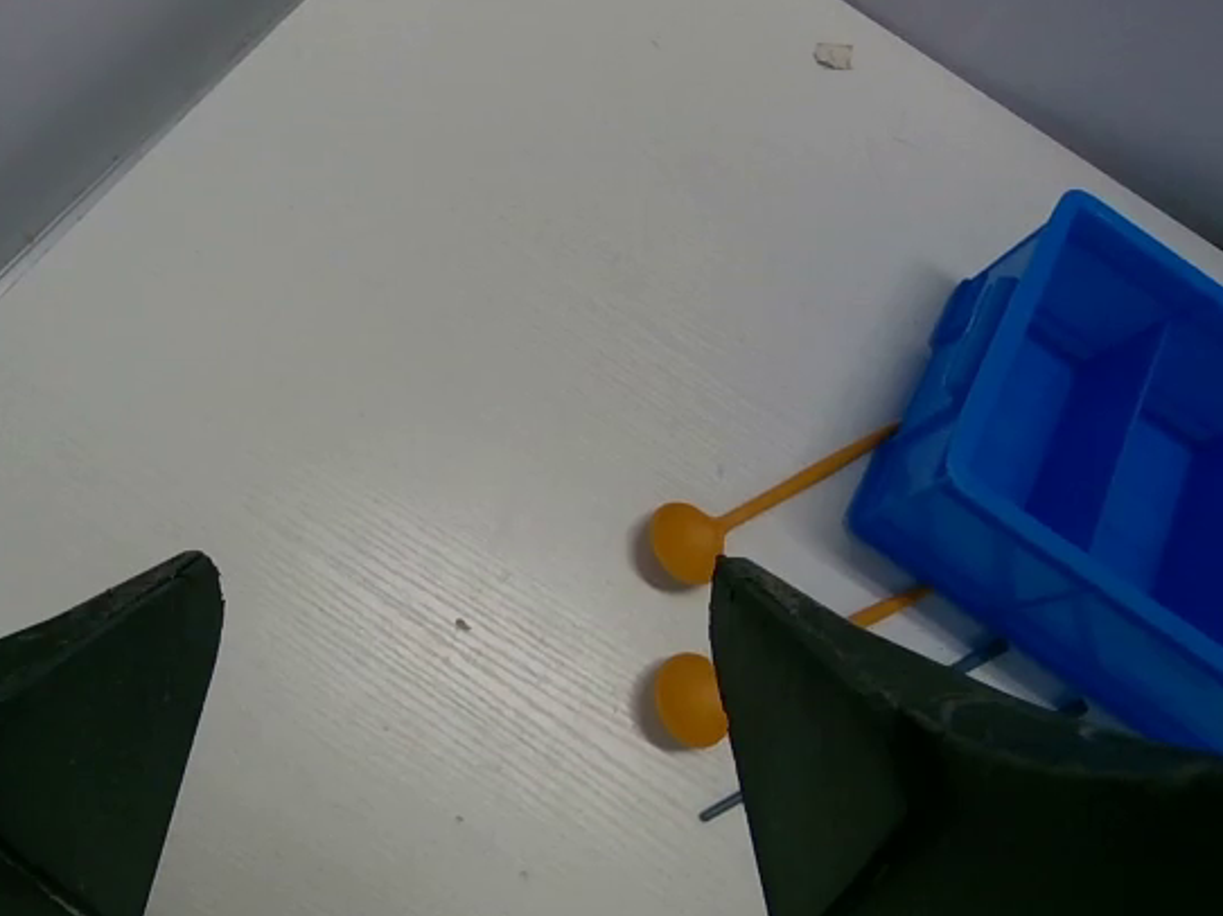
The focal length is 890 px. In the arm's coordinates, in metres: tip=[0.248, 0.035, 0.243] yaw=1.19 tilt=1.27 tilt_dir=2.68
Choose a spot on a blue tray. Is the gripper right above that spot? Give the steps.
Blue tray: pixel (1048, 483)
Where the gripper would land: (335, 721)
Gap right in the picture ≈ 0.362 m
Gap up in the picture ≈ 0.128 m
Picture right, in the arm's axes = (cos(yaw), sin(yaw)) = (cos(1.19), sin(1.19)) = (0.372, 0.928)
Picture up, in the arm's axes = (-sin(yaw), cos(yaw)) = (-0.928, 0.372)
Move = gap right * picture right + gap up * picture up = 0.362 * (0.372, 0.928) + 0.128 * (-0.928, 0.372) = (0.016, 0.384) m
Goal = tip + move = (0.248, 0.035) + (0.016, 0.384) = (0.264, 0.419) m
Distance to move = sqrt(0.016^2 + 0.384^2) = 0.384 m
Lined up (within 0.02 m)? 0.384 >= 0.02, so no
